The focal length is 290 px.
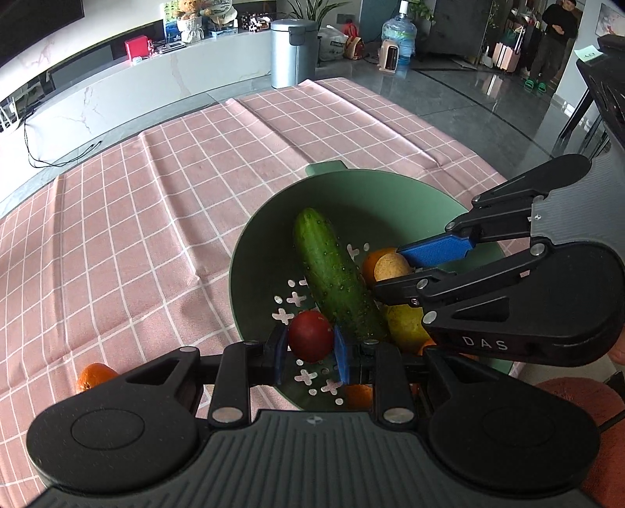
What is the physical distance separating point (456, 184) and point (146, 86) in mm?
1551

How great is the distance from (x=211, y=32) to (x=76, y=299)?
67.68 inches

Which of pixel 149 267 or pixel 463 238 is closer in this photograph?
pixel 463 238

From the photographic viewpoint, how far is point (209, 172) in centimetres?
34.0

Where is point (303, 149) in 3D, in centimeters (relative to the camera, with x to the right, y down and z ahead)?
(-1.4, -15.1, 37.4)

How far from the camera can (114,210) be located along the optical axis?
297mm

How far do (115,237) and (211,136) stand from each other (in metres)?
0.209

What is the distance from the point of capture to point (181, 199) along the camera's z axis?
31.0 centimetres

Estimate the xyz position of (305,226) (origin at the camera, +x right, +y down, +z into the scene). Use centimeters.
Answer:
(-0.6, -2.5, 21.2)

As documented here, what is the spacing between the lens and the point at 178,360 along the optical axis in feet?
0.280

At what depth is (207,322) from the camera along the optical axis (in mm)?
228

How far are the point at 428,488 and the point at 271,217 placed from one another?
18.8cm

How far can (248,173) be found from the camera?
1.114ft

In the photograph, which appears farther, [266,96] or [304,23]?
[304,23]

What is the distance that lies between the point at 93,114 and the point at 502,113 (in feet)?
8.572

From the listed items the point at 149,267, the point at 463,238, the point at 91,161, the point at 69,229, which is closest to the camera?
the point at 463,238

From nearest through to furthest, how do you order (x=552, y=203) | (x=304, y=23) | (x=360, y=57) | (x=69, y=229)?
(x=552, y=203) → (x=69, y=229) → (x=304, y=23) → (x=360, y=57)

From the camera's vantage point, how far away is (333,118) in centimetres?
43.2

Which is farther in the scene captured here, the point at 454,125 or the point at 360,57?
the point at 360,57

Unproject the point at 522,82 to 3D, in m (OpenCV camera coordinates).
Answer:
(2.791, -2.398, 2.584)

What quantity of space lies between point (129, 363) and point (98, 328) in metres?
0.052

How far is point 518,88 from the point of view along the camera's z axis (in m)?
2.269

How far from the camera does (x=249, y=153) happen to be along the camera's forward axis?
0.365 metres
